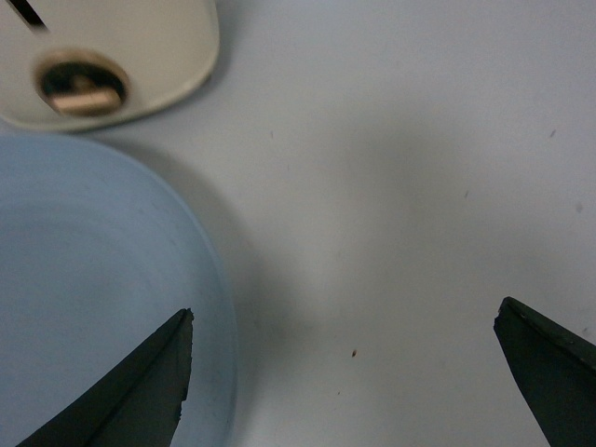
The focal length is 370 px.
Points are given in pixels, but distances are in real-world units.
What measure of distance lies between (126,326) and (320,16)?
0.252m

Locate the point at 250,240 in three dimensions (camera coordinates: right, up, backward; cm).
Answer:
(-2.7, -0.7, -20.6)

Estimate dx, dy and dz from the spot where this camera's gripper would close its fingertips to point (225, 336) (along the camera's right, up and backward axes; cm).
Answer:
(-4.1, -2.8, -7.1)

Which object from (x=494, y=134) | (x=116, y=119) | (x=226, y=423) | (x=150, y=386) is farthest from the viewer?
(x=494, y=134)

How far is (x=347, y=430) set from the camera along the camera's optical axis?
17.0 cm

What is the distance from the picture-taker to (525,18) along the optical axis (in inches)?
10.79

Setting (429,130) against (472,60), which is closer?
(429,130)

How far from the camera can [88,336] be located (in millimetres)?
185

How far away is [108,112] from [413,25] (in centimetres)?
22.1

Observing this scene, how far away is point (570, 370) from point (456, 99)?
0.688ft

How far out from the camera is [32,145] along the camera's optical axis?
0.204 meters

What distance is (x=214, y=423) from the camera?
0.523 feet

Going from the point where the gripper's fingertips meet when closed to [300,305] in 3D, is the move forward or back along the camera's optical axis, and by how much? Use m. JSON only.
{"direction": "forward", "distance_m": 0.091}

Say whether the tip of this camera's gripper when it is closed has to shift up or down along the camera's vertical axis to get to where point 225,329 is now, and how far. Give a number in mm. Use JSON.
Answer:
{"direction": "down", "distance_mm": 25}

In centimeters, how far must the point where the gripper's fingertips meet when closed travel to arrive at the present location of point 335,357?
9.2

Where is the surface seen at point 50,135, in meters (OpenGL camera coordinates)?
(-0.137, 0.051, -0.203)

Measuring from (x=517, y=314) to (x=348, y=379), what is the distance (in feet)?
0.345

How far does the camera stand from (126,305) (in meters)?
0.190

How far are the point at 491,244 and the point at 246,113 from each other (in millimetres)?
168

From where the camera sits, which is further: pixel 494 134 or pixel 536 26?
pixel 536 26

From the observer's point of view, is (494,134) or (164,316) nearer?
(164,316)

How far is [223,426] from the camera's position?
15.6 centimetres

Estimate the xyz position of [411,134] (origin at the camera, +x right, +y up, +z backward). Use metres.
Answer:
(0.071, 0.059, -0.234)

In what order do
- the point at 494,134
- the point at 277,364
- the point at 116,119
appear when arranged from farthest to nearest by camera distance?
the point at 494,134, the point at 116,119, the point at 277,364

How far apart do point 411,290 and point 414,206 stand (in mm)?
50

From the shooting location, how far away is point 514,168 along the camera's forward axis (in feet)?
0.731

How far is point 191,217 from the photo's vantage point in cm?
19.2
